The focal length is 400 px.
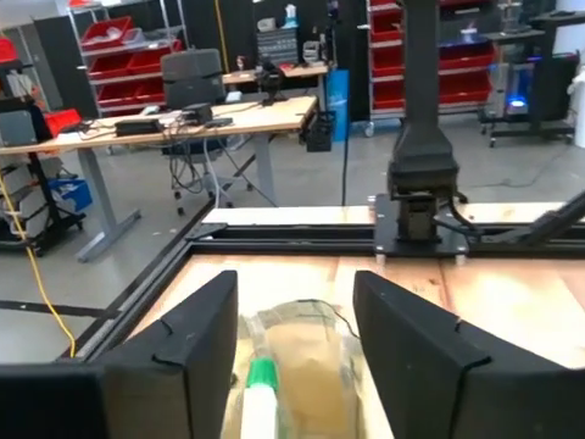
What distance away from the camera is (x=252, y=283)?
22.35 inches

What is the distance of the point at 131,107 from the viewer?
181.52 inches

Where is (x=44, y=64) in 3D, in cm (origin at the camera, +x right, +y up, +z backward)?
(-308.8, 193.6, -466.1)

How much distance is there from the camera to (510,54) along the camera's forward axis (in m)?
3.618

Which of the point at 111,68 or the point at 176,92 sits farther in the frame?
the point at 111,68

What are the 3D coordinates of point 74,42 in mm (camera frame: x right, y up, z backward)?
(-2600, 2120, -4505)

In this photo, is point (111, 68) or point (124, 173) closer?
point (124, 173)

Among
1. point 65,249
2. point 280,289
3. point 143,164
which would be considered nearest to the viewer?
point 280,289

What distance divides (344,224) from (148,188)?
3241 mm

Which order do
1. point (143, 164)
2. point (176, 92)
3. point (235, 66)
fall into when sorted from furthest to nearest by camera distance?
point (235, 66) → point (143, 164) → point (176, 92)

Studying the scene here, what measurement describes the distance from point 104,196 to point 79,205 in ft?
2.232

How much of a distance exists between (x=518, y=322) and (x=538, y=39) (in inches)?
145.30

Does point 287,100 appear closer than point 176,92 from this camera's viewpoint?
Yes

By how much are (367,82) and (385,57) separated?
0.953 feet

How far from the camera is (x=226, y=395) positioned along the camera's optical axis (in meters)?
0.089

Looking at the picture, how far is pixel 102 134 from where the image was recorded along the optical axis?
210.5 cm

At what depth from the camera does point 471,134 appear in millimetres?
3980

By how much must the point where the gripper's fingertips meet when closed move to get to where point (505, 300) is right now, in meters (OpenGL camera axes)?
(0.249, -0.076, -0.373)

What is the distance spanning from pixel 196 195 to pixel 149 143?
4.298ft

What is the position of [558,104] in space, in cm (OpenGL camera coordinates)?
(225.3, 97.9, -351.4)

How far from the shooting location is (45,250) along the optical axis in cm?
262.9

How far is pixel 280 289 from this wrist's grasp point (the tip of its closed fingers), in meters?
0.446

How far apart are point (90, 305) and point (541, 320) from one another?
6.902 feet

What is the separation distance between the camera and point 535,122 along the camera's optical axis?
141.37 inches

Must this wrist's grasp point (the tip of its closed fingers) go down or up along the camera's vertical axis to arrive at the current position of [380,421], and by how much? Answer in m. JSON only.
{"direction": "down", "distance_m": 0.082}

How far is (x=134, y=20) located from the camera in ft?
14.553

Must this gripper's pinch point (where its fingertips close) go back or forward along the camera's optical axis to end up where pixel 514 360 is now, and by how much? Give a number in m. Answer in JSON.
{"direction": "back", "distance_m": 0.048}
